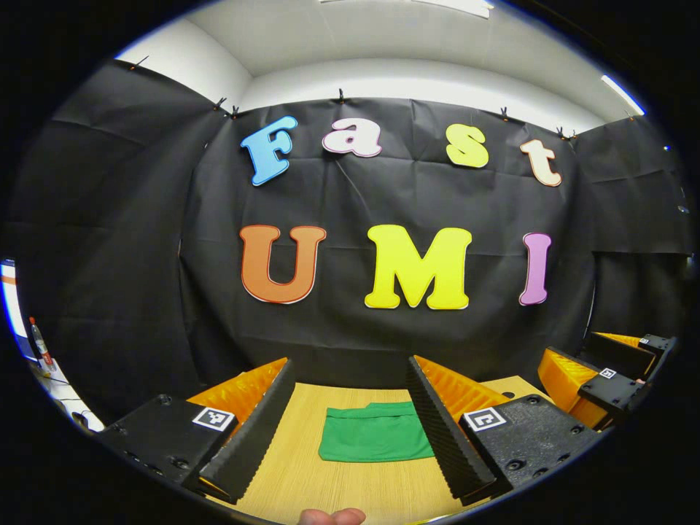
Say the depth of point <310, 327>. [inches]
Roughly 28.4 in
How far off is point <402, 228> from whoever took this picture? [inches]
Roughly 28.6 in
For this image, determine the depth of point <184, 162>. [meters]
Roughly 0.670 m
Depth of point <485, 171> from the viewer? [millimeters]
Roughly 701 mm
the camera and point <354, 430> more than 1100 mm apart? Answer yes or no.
No
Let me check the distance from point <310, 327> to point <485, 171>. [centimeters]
Roughly 88.7 cm
